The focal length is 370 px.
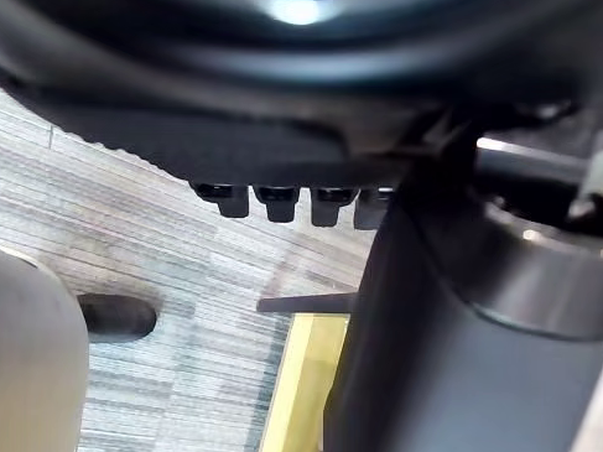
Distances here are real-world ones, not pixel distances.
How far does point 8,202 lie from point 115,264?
14.2cm

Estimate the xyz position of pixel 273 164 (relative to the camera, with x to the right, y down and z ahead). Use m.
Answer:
(-0.005, -0.010, 0.063)

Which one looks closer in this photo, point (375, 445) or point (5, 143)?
point (375, 445)

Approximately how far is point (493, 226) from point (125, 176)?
56.6 cm

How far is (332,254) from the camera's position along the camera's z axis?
66.2 centimetres

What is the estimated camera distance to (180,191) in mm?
563

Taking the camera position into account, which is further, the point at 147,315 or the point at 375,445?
the point at 147,315

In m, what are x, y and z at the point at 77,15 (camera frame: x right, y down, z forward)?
(-0.025, -0.023, 0.044)

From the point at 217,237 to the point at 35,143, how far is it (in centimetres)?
25.8

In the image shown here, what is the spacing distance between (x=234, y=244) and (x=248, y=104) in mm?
548

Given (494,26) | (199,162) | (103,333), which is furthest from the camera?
(103,333)

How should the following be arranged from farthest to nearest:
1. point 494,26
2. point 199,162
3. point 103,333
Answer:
point 103,333, point 199,162, point 494,26

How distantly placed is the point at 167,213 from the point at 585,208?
55.7 centimetres

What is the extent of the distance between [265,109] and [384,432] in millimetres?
45

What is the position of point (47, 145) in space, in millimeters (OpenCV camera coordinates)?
(-330, -103, 500)

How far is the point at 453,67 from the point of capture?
1.73 inches

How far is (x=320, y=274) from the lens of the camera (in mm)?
646

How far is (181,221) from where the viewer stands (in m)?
0.557

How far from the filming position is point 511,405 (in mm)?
39

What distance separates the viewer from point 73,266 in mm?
492

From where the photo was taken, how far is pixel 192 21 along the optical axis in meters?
0.044

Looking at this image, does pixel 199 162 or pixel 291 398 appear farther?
pixel 291 398

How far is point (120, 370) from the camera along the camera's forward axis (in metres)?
0.496
